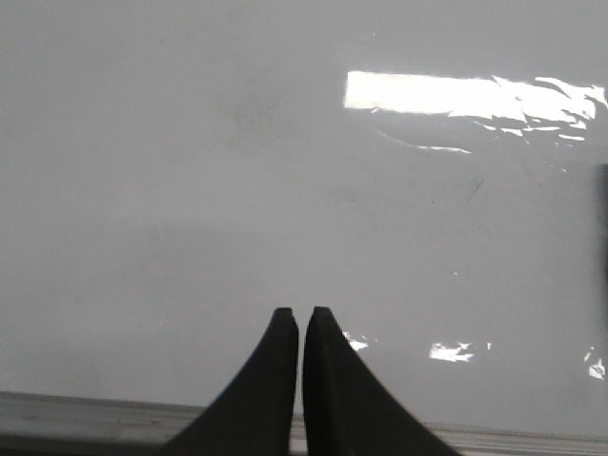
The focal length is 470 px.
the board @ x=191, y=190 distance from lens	25.1 centimeters
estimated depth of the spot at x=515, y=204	25.8 centimeters
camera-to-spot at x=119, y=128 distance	25.4 centimeters
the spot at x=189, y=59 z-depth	26.2 centimeters
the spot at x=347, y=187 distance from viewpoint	25.5 centimeters
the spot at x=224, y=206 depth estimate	25.0 centimeters
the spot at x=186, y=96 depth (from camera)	25.8 centimeters
